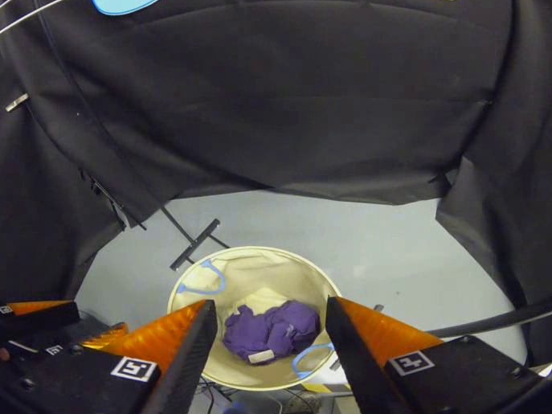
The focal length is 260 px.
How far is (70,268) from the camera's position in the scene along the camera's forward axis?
3.500 feet

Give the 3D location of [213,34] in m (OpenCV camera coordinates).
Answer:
(-0.167, -0.526, 0.536)

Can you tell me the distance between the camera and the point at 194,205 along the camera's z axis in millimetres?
1329

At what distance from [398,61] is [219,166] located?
2.555 ft

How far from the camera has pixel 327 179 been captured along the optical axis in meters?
1.104

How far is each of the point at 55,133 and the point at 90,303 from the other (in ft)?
3.857

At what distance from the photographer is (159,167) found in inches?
38.48

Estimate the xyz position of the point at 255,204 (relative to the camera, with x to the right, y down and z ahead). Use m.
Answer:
(-0.106, -0.013, 1.305)

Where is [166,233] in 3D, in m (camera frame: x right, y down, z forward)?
(-0.627, 0.182, 1.385)

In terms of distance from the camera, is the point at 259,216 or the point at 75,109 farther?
the point at 259,216

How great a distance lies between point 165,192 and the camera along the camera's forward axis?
1.113 m

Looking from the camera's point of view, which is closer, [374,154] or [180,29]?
[180,29]

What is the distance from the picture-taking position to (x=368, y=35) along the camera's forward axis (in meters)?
0.524

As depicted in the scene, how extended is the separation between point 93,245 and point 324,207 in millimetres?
1317

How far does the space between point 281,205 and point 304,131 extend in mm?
522

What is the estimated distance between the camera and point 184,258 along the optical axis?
4.072 ft

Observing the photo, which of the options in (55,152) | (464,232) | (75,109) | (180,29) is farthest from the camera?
(464,232)

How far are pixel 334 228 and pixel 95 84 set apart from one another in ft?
3.996

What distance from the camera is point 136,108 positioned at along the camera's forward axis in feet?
2.395

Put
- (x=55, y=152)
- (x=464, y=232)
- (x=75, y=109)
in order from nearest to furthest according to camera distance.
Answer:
(x=75, y=109)
(x=55, y=152)
(x=464, y=232)

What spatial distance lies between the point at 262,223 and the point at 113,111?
0.873 m

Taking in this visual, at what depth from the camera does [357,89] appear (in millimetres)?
694

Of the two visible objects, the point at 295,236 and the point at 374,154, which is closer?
the point at 374,154
